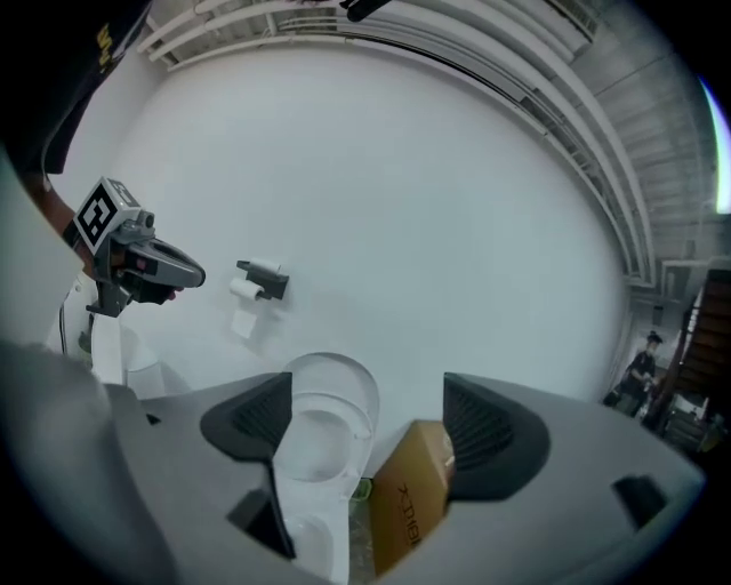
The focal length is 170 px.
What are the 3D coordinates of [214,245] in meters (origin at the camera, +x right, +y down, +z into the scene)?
(-0.624, -0.187, 0.565)

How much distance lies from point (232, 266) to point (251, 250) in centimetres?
10.9

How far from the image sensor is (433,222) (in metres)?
0.622

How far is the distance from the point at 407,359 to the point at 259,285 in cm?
62.1

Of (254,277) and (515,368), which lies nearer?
(254,277)

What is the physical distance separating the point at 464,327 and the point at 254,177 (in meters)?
1.078

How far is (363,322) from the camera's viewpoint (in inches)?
25.09

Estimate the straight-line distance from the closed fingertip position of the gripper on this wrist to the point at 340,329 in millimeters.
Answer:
543

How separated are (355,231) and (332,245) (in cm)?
9.7

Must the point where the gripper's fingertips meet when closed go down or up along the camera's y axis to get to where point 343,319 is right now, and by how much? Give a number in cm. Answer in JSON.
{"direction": "down", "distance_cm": 5.6}

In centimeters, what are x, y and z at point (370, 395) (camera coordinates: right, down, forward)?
(1.7, 32.1, 47.4)

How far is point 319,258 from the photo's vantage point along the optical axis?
1.992ft

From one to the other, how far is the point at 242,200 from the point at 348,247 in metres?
0.482

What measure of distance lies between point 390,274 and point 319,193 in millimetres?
406

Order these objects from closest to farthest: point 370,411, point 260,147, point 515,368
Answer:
point 370,411 → point 260,147 → point 515,368

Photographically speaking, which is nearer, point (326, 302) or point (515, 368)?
point (326, 302)

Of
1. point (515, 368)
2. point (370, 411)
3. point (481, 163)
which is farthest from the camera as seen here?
point (515, 368)

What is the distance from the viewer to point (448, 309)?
0.656 m

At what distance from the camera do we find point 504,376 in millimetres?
715

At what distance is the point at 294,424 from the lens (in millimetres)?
437

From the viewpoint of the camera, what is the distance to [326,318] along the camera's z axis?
628mm

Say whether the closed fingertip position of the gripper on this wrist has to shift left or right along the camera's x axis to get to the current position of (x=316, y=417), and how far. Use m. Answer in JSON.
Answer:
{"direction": "left", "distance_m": 0.142}

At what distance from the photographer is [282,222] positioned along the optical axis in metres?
0.583

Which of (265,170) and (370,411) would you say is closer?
(370,411)

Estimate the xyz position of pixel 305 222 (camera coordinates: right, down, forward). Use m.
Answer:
(-0.219, -0.251, 0.590)

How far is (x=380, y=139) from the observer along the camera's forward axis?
0.577 metres

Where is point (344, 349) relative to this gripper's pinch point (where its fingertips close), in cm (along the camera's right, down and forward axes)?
(-7.2, 17.4, 53.3)
